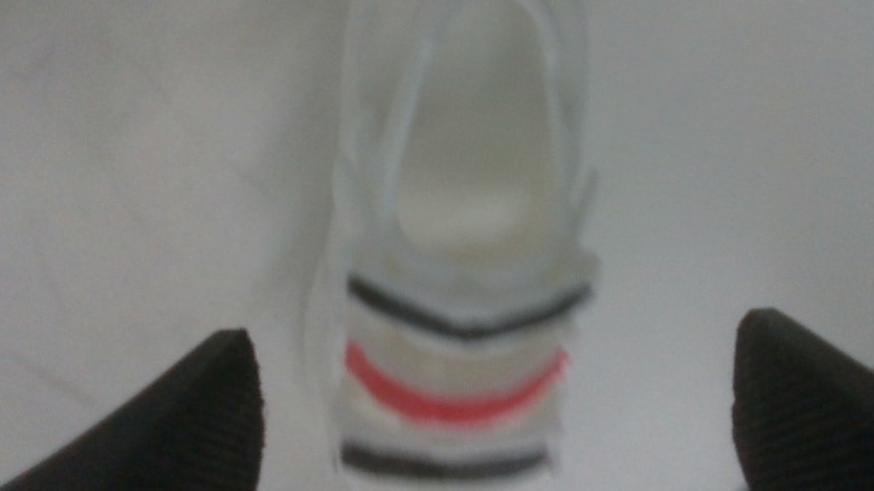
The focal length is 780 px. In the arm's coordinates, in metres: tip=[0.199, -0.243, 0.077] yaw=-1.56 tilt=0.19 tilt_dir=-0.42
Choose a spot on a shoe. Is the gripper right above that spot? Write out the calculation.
Shoe: at (466, 197)
Where the gripper would land: (505, 352)
Gap right in the image ≈ -0.004 m
Gap up in the image ≈ 0.020 m
Image right, in the arm's axes = (cos(yaw), sin(yaw)) = (cos(-1.56), sin(-1.56)) = (0.011, -1.000)
Image up, in the arm's axes = (-sin(yaw), cos(yaw)) = (1.000, 0.011)
Move = gap right × image right + gap up × image up = -0.004 × (0.011, -1.000) + 0.020 × (1.000, 0.011) = (0.020, 0.004) m
New position = tip + move = (0.199, -0.243) + (0.020, 0.004) = (0.219, -0.239) m
Distance to move = √(0.020² + 0.004²) = 0.02040 m
Lined up (within 0.02 m)? 0.02040 ≥ 0.02, so no
